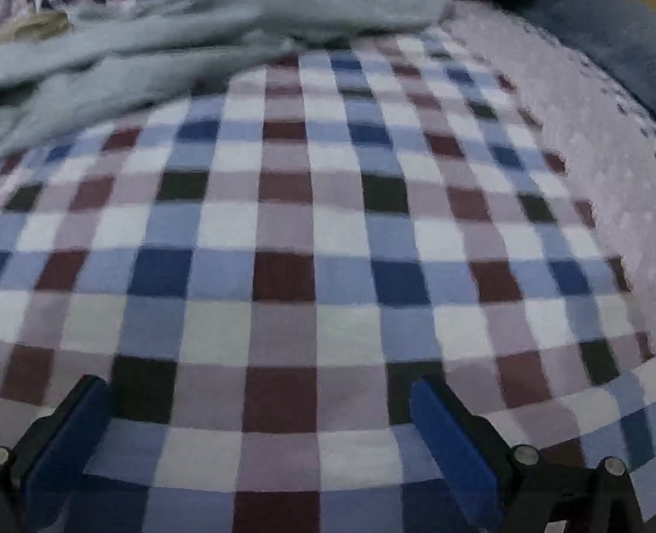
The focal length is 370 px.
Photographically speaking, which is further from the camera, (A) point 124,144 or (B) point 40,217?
(A) point 124,144

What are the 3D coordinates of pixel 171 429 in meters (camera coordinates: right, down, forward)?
(-0.049, 0.054, 0.104)

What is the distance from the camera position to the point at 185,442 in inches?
4.02

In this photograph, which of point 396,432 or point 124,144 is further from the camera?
point 124,144

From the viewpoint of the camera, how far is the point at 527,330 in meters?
0.15

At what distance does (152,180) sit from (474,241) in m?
0.17

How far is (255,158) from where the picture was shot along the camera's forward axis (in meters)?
0.18

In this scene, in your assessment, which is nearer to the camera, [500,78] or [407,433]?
[407,433]

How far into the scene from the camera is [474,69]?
0.955 ft

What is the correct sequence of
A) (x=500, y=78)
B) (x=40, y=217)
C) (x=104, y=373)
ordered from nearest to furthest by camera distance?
1. (x=104, y=373)
2. (x=40, y=217)
3. (x=500, y=78)

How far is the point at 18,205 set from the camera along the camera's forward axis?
0.501ft

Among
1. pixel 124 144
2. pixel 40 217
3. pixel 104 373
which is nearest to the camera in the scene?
pixel 104 373

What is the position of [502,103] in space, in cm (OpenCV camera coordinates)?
(15.1, -13.3, 25.9)

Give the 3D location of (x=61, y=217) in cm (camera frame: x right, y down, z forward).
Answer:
(-13.3, -2.6, 14.9)

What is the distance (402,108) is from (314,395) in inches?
7.71

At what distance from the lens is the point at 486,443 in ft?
0.26

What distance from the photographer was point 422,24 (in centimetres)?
35.0

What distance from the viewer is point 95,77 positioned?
8.07 inches

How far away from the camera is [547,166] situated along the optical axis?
22.1 centimetres

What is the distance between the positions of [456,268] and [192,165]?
0.14m

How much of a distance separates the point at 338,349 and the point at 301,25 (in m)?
0.27

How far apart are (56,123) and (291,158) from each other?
17.3 cm

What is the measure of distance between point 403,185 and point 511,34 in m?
0.47
